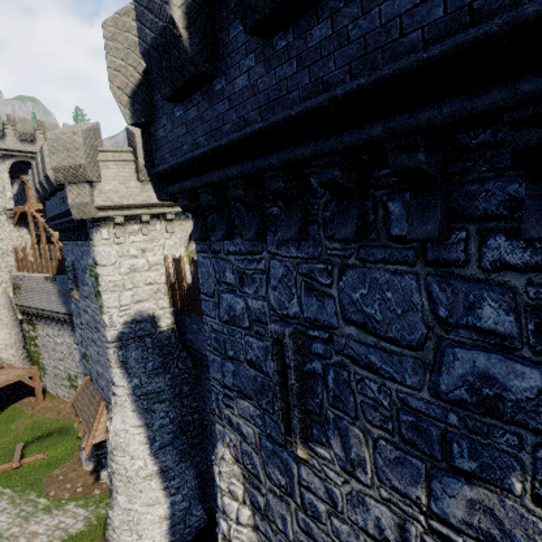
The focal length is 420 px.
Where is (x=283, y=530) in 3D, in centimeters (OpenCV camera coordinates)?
(25, 416, 680)

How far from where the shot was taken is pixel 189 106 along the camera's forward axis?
20.6 feet

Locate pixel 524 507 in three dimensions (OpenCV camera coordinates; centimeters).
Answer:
(201, 187, 311)

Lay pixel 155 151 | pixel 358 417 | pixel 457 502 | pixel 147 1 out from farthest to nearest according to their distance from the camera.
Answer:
pixel 155 151, pixel 147 1, pixel 358 417, pixel 457 502

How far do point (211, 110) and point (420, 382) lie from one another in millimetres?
4300

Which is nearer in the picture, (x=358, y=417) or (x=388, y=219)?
(x=388, y=219)

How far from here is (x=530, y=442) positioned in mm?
2987

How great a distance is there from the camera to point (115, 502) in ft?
60.8

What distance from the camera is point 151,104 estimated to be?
7592 mm

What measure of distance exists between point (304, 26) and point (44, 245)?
37.1m

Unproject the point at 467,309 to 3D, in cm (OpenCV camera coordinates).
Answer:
(164, 32, 329)

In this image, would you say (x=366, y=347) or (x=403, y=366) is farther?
(x=366, y=347)

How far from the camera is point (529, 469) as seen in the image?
3030 millimetres

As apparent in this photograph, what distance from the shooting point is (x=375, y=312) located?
423 centimetres

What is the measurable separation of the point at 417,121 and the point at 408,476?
11.3 feet

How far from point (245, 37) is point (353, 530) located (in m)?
6.00

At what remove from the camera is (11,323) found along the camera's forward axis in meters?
37.5

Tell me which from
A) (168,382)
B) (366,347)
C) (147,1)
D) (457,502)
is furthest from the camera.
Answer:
(168,382)

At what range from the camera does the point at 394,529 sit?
449cm

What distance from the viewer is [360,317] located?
14.6 ft

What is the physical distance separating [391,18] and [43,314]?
3706 cm

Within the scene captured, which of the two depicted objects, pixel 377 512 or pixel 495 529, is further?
pixel 377 512

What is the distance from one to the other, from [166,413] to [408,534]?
15769mm
